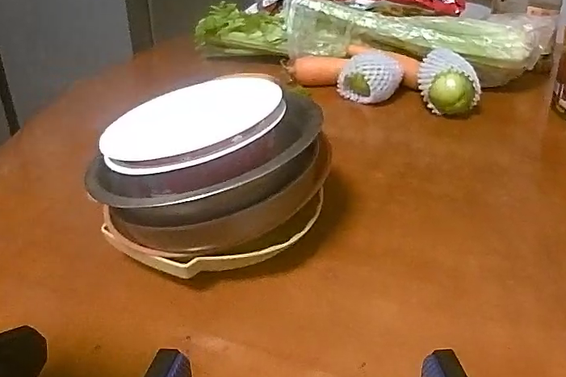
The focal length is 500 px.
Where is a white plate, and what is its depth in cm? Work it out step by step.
Location: (196, 123)
Edges: (101, 154), (282, 97)
Size in the image = √((282 - 101)² + (154 - 97)²) = 190 px
Physical size ≈ 10.5 cm
Distance from the camera = focal length · physical size / size in the image = 500 · 10.5 / 190 = 27.6 cm
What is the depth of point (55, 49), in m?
1.015
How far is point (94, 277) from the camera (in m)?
0.302
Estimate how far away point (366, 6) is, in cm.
57.2
